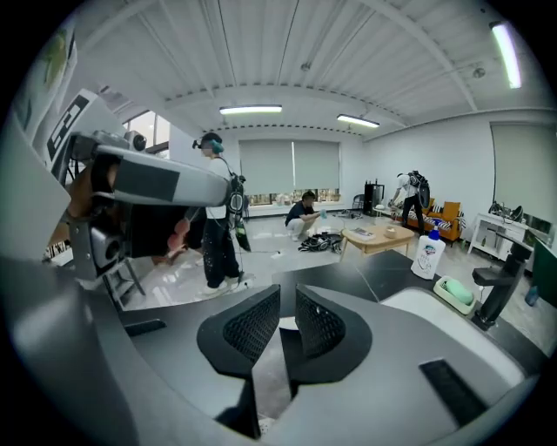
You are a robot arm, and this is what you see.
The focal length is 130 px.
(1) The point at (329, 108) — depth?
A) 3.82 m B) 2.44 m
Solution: B)
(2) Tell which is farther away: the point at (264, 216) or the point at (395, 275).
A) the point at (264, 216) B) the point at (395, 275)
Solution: A)
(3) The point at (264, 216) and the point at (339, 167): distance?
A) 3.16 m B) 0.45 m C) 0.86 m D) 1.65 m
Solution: A)
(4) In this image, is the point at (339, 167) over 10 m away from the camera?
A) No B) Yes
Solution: A)
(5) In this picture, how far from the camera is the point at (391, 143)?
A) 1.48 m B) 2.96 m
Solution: B)
